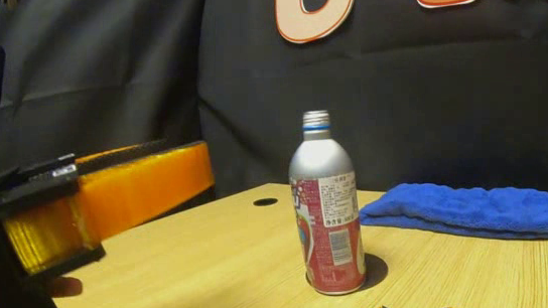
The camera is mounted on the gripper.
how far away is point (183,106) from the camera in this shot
~1.097 meters.

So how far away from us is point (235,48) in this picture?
~1.002 meters.

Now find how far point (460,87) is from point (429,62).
~0.082 meters.

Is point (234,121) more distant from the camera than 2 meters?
No.

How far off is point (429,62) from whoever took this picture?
~0.523 meters.

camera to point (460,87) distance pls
~0.484 meters.

